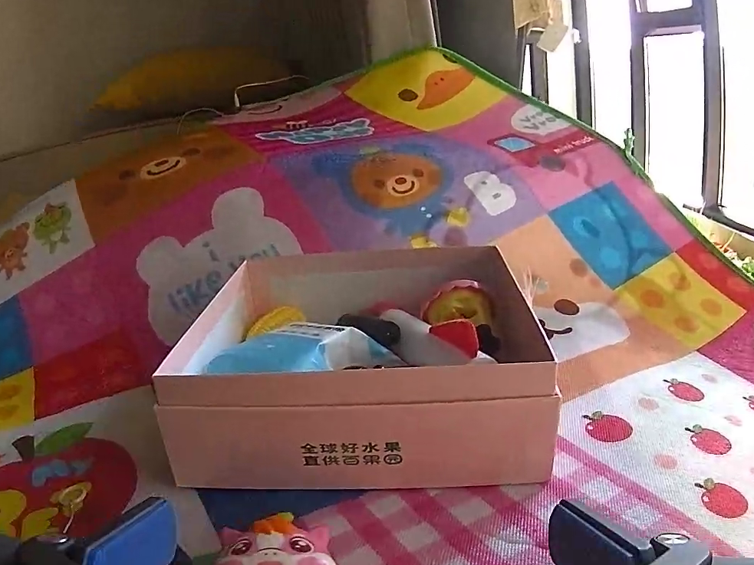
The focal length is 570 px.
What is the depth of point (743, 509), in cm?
24.0
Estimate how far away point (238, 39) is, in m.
1.18
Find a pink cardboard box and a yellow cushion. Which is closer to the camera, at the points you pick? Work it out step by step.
Pink cardboard box: at (452, 425), depth ≈ 26.6 cm
Yellow cushion: at (170, 83), depth ≈ 99.6 cm
Compare the depths: 26.6 < 99.6
Answer: pink cardboard box
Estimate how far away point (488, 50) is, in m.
0.98
